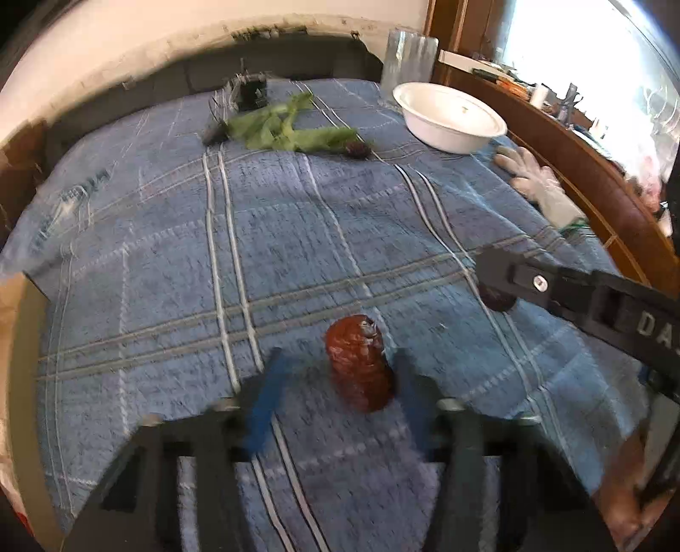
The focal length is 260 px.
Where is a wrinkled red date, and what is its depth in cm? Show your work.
Pixel: (362, 374)
Opposite edges: (332, 372), (384, 357)
Size in pixels = √((384 − 332)² + (372 − 357)²) = 54 px
Physical size ≈ 2.3 cm
Distance from the camera = focal length × physical size ÷ size in pixels = 260 × 2.3 ÷ 54 = 11.1 cm
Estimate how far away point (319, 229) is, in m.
0.171
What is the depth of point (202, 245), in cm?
15.5
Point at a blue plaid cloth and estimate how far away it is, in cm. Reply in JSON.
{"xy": [196, 261], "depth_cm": 14.9}
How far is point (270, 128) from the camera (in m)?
0.246
